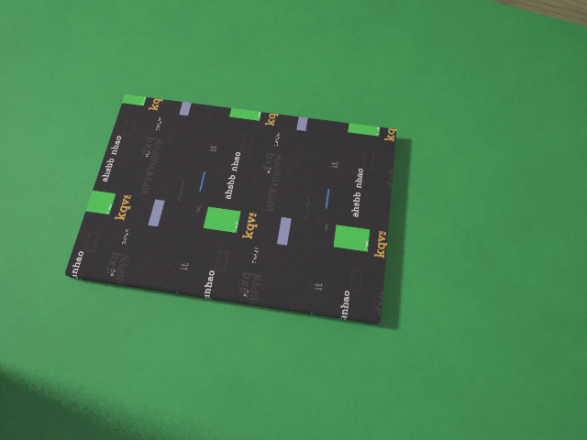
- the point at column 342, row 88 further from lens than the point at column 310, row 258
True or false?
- true
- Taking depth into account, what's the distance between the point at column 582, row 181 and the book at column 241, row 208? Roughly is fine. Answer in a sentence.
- I get 24cm.
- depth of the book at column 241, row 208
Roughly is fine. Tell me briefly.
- Depth: 29cm.
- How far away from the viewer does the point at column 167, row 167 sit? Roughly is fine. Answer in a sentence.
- The depth is 30cm.
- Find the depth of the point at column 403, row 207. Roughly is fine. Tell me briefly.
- About 30cm.
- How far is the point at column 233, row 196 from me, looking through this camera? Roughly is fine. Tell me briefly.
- 29cm or so.
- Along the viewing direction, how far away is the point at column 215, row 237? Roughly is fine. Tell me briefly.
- Estimated at 28cm.
